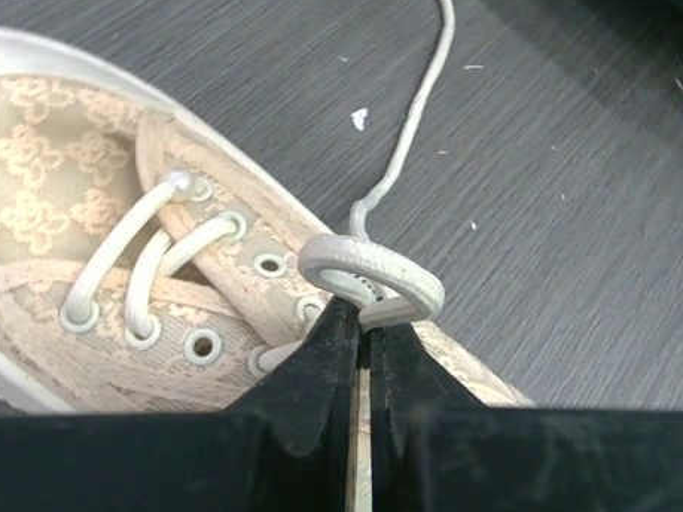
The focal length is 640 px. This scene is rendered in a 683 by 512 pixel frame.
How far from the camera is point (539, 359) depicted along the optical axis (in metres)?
0.250

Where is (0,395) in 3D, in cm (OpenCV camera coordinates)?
(-8.4, 3.4, 16.3)

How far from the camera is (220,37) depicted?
0.249 metres

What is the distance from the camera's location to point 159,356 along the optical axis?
0.157 metres

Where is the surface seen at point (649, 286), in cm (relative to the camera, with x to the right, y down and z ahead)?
(13.6, 1.3, 27.7)

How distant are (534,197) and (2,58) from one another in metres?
0.202

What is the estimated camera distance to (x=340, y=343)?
11.4cm

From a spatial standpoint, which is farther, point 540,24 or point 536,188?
point 540,24

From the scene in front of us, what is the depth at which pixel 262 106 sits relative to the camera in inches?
9.66

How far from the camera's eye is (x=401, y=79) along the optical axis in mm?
269

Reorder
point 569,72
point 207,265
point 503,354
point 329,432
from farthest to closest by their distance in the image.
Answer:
point 569,72 → point 503,354 → point 207,265 → point 329,432

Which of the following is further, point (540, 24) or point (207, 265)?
point (540, 24)

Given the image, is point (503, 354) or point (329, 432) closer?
point (329, 432)

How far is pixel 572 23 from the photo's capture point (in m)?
0.312

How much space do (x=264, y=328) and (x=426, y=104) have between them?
5.82 inches

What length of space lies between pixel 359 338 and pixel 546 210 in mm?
177

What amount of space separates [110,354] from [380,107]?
0.153 m

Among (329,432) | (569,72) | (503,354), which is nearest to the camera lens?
(329,432)

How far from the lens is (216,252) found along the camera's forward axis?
16.8 centimetres

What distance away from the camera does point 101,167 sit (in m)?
0.180

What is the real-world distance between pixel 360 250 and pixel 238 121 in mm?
141

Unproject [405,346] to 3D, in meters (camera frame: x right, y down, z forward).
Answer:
(0.011, 0.015, 0.111)

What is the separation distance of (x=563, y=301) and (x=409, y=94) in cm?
10.7
